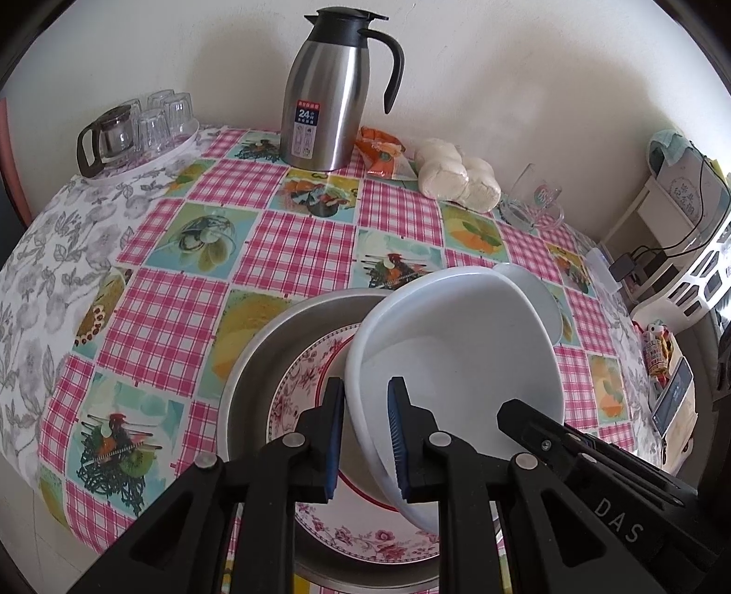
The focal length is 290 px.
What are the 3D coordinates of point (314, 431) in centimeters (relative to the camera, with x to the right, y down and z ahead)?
(-1.6, 4.2, 8.1)

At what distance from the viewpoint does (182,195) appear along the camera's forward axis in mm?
332

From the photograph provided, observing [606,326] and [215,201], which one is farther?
[606,326]

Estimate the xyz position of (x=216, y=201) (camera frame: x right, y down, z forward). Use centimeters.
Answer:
(-20.1, -13.3, 33.8)

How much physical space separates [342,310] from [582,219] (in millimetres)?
766

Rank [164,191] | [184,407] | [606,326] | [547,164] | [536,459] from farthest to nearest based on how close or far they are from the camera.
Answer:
[547,164] > [606,326] > [164,191] > [184,407] > [536,459]

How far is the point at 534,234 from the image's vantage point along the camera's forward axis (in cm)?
49.4

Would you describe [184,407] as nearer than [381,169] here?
Yes

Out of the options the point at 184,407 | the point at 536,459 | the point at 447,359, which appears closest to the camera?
the point at 536,459

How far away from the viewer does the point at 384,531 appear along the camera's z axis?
14.3 centimetres

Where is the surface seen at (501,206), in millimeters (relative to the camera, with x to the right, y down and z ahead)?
(267, -181, 499)

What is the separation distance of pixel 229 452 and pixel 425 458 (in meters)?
0.13

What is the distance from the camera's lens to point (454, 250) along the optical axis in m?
0.39

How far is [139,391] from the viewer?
0.19 metres

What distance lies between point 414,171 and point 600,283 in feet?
1.55

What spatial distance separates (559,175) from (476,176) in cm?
32.8

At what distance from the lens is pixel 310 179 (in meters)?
0.41

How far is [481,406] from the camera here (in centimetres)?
14.5

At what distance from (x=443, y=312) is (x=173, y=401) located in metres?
0.23

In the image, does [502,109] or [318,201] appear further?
[502,109]

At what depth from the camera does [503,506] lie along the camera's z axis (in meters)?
0.06

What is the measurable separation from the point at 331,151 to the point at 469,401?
405mm

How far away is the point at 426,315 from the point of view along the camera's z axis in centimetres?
14.0
